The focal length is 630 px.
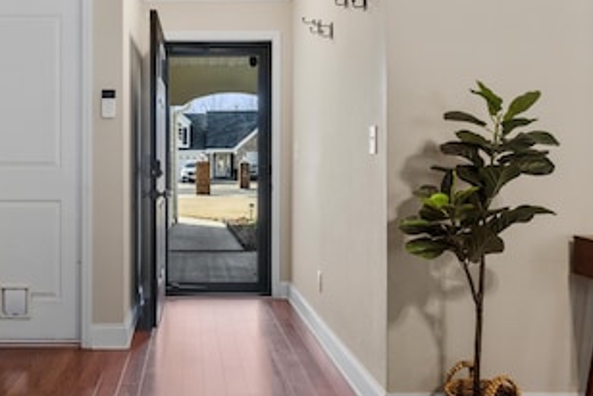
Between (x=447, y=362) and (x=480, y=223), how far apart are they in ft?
2.08

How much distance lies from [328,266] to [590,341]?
1.34 m

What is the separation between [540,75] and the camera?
104 inches

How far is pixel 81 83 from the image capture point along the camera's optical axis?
336 centimetres

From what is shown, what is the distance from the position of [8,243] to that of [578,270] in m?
2.76

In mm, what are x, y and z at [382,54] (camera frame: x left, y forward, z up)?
(-330, 2589, 577)

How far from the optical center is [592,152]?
8.86ft

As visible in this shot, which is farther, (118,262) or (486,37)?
(118,262)

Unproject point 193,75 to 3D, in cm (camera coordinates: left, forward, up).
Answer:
(116, 693, 138)

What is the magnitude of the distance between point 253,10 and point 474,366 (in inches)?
130

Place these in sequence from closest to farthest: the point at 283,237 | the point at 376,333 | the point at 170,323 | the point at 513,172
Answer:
the point at 513,172
the point at 376,333
the point at 170,323
the point at 283,237

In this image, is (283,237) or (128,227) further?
(283,237)

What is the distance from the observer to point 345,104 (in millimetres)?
3216

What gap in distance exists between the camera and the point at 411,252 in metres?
2.35

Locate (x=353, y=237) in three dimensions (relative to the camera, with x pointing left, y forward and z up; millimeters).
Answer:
(-252, 3086, -183)

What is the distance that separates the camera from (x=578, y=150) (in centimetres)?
269

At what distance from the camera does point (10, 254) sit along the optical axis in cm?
335

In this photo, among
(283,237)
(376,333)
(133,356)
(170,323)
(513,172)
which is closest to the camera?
(513,172)

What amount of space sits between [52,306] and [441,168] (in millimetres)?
2254

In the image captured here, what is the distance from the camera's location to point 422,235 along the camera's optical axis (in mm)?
2547

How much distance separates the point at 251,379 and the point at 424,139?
143 centimetres

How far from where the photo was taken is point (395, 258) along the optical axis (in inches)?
102

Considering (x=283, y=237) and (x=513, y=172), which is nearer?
(x=513, y=172)
